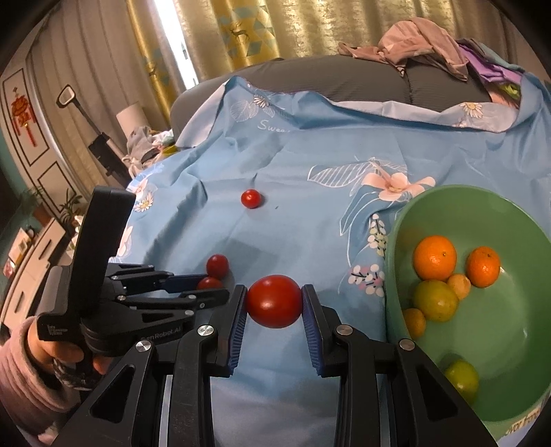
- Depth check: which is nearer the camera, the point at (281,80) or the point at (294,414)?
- The point at (294,414).
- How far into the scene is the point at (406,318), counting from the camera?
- Approx. 13.2 centimeters.
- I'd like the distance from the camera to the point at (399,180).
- Approx. 25.6 centimeters.
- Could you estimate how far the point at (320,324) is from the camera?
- Approx. 8.2 centimeters.
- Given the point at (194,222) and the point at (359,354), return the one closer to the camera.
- The point at (359,354).
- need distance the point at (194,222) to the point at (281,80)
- Approx. 43.8 centimeters.
